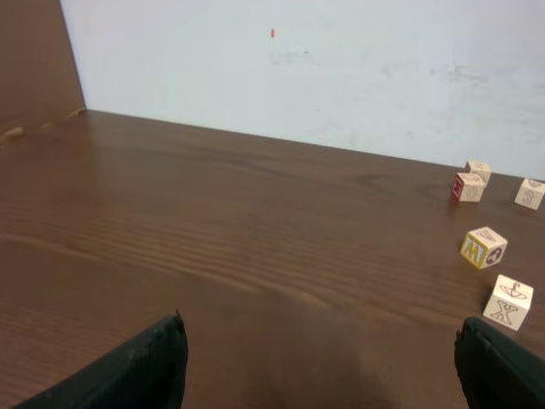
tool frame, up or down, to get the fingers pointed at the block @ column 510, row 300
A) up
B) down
B

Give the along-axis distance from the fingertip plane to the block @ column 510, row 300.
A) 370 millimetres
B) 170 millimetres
B

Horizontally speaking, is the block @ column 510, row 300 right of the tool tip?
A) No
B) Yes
B

